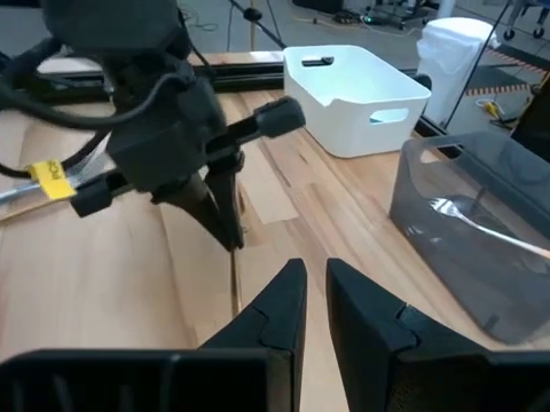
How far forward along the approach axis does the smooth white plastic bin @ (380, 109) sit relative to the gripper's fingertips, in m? 0.361
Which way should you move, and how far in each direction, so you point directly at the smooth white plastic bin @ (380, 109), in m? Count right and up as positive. [+0.104, +0.011]
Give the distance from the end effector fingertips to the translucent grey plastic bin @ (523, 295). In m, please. 0.234
